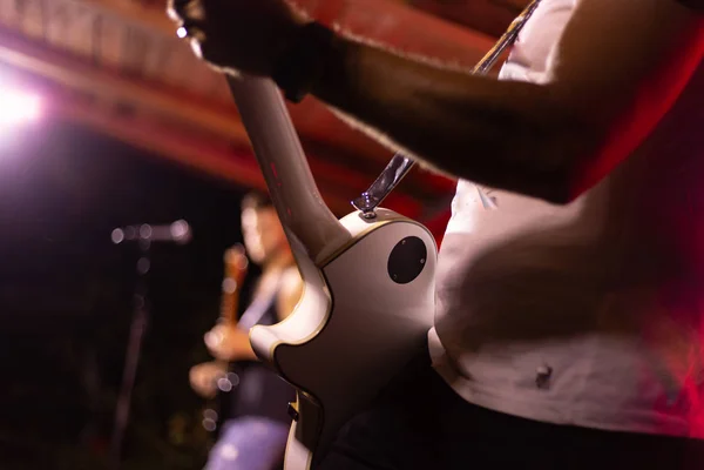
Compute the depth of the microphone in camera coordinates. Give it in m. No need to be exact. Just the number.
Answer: 2.2
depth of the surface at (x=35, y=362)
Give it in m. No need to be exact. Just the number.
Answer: 2.2
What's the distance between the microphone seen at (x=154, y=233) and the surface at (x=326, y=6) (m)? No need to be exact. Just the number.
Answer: 1.1
